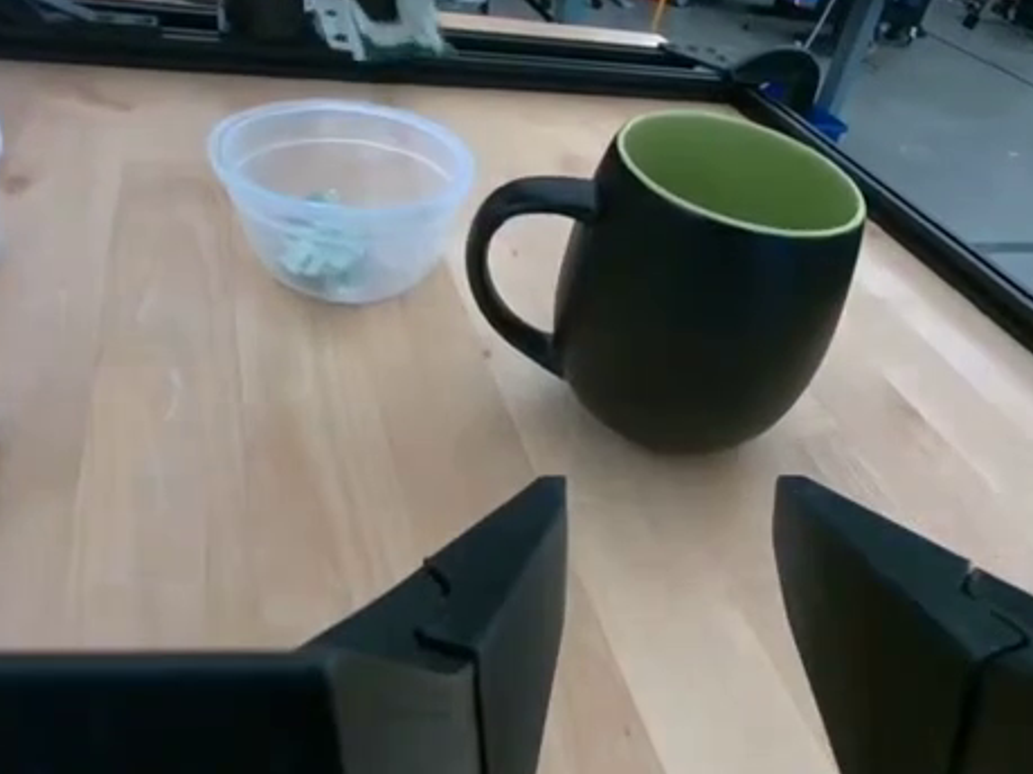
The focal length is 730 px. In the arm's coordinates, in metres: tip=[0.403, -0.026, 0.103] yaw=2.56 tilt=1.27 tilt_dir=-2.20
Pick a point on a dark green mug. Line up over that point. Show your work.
Dark green mug: at (719, 275)
Spot straight below the gripper: below the image
Error right in the image ≈ 0.028 m
Error up in the image ≈ 0.113 m
Image right, in the arm's axes = (cos(yaw), sin(yaw)) = (cos(2.56), sin(2.56)) = (-0.836, 0.549)
Image up, in the arm's axes = (-sin(yaw), cos(yaw)) = (-0.549, -0.836)
Move = error right * image right + error up * image up = 0.028 * (-0.836, 0.549) + 0.113 * (-0.549, -0.836) = (-0.085, -0.079) m
Goal = tip + move = (0.403, -0.026) + (-0.085, -0.079) = (0.318, -0.105) m
Length of the move = sqrt((-0.085)^2 + (-0.079)^2) = 0.116 m
Lined up to begin with (within 0.02 m)? 0.116 >= 0.02, so no
